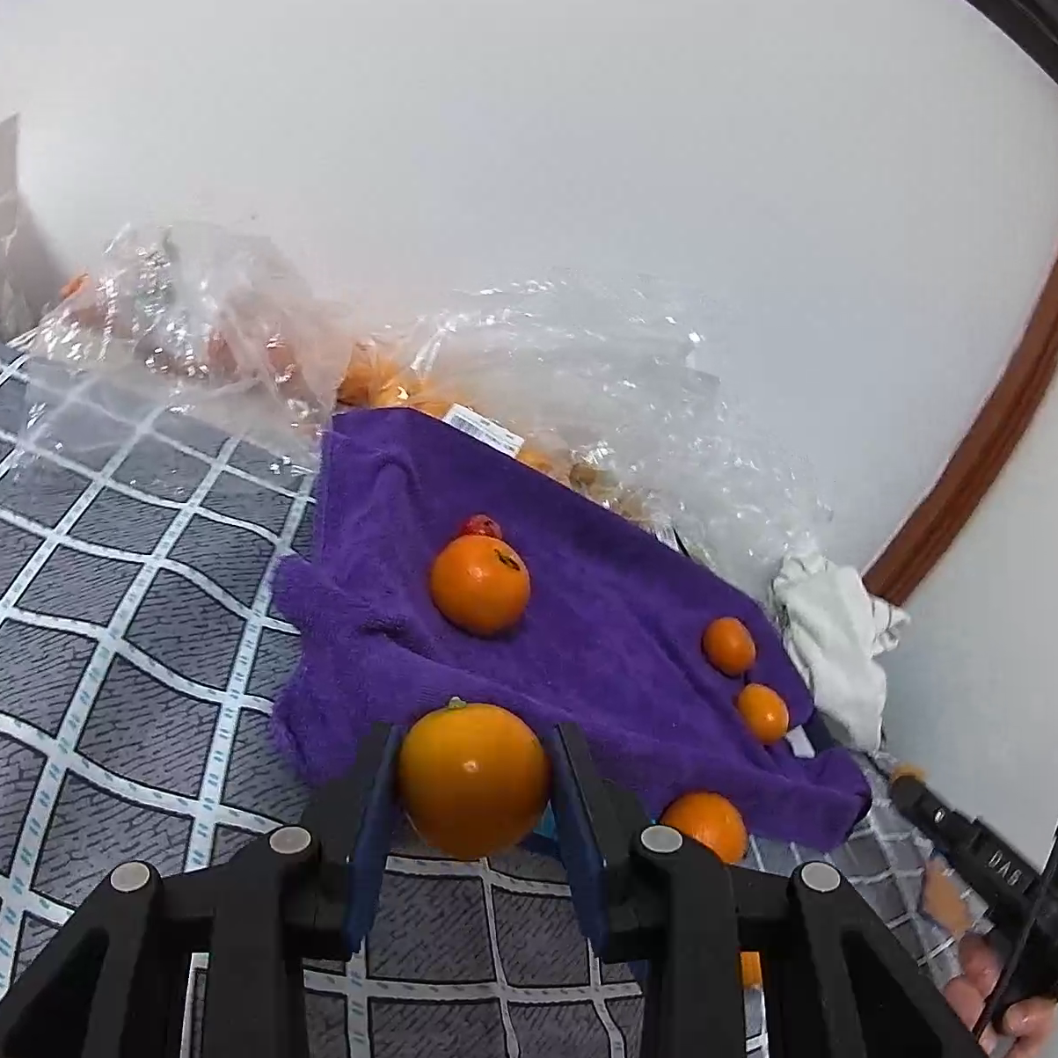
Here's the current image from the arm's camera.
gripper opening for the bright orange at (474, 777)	3.0 centimeters.
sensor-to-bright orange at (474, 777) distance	9.9 centimeters.
